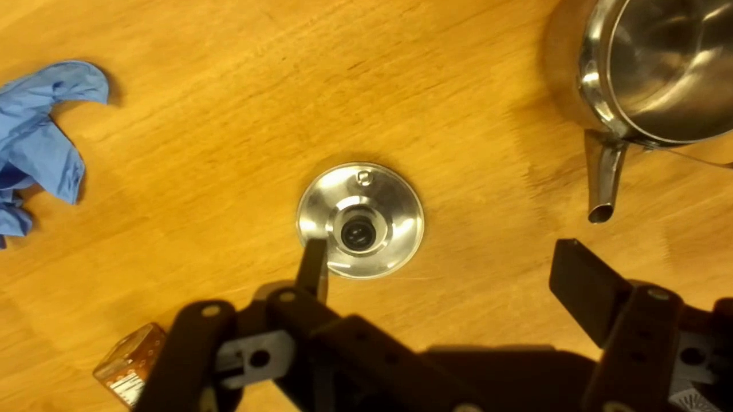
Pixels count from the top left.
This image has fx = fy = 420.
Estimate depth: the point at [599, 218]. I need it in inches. 9.6
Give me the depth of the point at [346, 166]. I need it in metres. 0.291
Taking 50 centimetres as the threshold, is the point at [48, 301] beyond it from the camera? no
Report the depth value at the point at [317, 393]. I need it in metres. 0.097
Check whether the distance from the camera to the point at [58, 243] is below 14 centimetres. no
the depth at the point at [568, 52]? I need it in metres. 0.232
